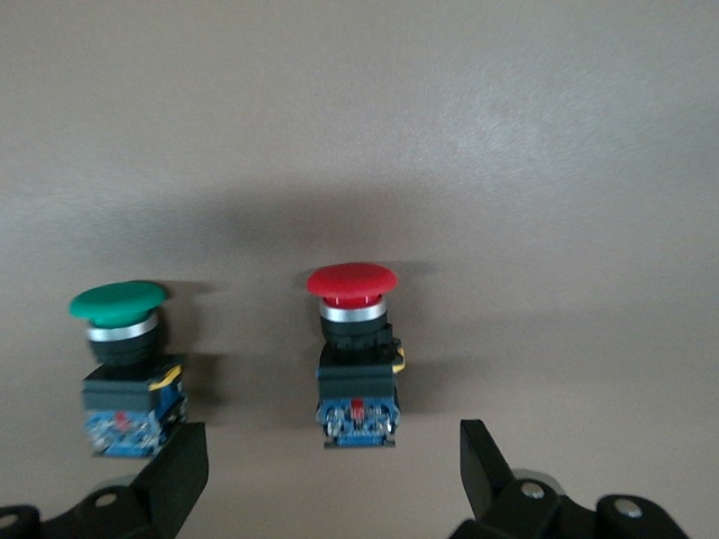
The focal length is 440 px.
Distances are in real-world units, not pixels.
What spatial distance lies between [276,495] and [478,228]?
17.8 cm

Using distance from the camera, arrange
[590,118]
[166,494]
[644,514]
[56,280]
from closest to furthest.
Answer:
[644,514] < [166,494] < [590,118] < [56,280]

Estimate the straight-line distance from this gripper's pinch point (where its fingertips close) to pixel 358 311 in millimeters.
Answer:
48

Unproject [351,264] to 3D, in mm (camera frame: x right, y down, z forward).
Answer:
(-5, -3, 206)

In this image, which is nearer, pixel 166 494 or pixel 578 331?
pixel 166 494

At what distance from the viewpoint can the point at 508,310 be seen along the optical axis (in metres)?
0.207

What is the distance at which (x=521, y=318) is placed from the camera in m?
0.207

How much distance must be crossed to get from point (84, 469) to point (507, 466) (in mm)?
237

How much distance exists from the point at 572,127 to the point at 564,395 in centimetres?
12.7

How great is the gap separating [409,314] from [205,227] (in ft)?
0.350

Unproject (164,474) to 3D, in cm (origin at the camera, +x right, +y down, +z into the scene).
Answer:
(-5.4, 5.6, 11.8)

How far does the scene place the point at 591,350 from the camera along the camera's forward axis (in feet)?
0.681

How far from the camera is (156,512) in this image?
11.4 cm

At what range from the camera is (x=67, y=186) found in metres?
0.208

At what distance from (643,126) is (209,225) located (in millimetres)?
199

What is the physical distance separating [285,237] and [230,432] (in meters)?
0.110

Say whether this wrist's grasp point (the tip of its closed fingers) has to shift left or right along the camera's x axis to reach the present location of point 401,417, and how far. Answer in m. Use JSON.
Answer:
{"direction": "right", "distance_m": 0.031}

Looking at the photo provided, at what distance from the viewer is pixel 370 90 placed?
0.623ft

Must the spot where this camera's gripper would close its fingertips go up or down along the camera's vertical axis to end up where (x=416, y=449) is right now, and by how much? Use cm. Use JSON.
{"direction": "down", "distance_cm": 3.3}

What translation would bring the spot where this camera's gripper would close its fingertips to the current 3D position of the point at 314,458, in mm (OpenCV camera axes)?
(-15, 40, 66)

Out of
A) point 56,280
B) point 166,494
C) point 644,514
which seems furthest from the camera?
point 56,280

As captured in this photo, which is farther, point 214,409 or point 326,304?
point 214,409

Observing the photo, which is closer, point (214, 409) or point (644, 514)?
point (644, 514)

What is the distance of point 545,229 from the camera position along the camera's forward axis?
0.197 meters

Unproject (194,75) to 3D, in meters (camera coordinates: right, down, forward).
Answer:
(-0.075, -0.088, 0.193)

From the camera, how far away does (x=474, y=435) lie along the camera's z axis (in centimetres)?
13.4

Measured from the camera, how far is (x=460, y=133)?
0.191 m
